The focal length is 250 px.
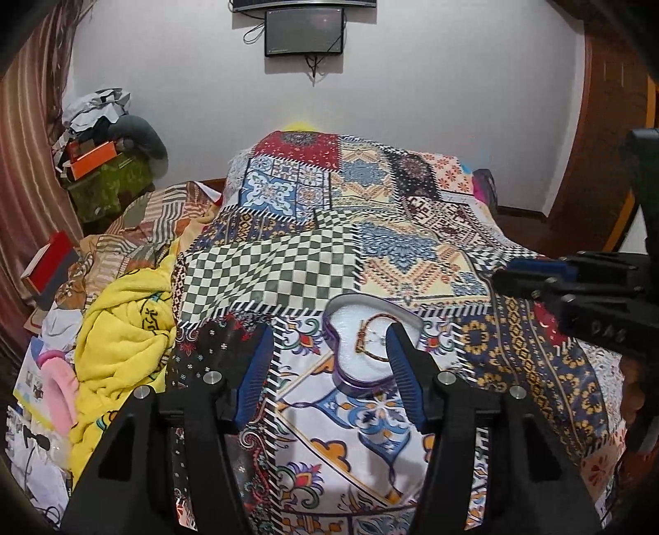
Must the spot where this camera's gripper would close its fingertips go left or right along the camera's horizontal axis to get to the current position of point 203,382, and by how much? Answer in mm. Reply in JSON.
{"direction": "left", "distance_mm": 42}

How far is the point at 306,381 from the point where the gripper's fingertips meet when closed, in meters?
0.12

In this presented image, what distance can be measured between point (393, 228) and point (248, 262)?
24.4cm

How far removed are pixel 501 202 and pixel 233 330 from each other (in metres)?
2.11

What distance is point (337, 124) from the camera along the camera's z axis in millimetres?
1284

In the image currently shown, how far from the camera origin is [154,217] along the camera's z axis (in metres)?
0.77

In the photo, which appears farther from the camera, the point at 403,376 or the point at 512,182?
the point at 512,182

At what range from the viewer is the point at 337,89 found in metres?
1.14

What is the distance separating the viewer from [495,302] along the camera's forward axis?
28.0 cm

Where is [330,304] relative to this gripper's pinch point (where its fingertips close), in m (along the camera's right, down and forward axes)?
(0.001, 0.004, 0.118)

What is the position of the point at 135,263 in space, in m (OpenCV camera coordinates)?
(-0.544, -0.004, 0.552)

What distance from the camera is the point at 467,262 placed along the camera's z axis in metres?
0.34

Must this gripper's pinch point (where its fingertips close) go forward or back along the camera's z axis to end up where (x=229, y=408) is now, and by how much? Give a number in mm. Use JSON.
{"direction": "back", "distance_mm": 66}

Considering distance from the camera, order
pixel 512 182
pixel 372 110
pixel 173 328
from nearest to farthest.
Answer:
1. pixel 173 328
2. pixel 372 110
3. pixel 512 182

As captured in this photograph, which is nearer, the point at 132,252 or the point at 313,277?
the point at 313,277

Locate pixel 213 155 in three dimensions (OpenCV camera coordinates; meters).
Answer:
(-0.717, -0.673, 1.336)

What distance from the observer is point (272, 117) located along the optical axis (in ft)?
4.03

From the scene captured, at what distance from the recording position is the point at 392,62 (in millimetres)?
1023

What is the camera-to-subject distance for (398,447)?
163 millimetres

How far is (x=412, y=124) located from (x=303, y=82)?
26.65 inches

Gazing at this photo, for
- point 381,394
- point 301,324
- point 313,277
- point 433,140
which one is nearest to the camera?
point 381,394

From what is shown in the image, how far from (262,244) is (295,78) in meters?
1.22

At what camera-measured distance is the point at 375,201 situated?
0.60 m

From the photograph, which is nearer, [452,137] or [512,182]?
[452,137]

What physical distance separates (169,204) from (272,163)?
20.33 inches

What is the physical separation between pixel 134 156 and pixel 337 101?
1243 millimetres

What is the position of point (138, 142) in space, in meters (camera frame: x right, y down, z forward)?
(-1.118, -0.713, 1.025)
